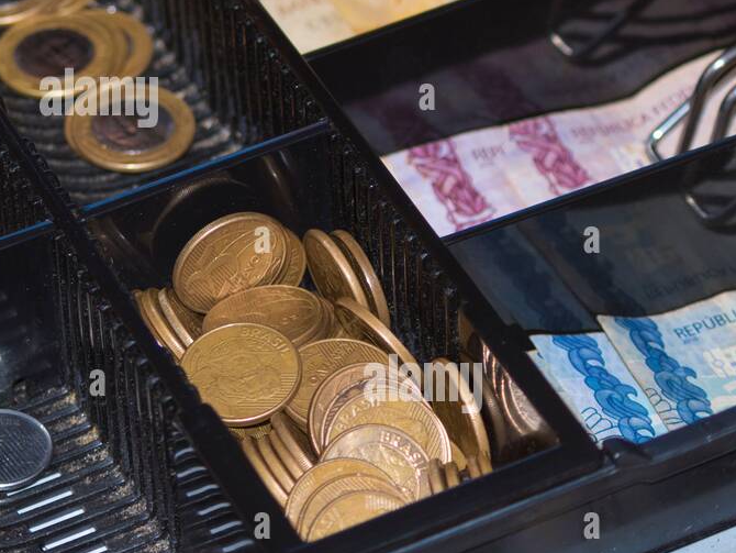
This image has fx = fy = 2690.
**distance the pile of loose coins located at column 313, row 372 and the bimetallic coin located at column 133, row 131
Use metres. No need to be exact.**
0.09m

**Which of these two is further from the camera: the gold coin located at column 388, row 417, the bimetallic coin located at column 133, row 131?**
the bimetallic coin

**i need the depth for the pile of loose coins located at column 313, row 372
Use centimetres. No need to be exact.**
54cm

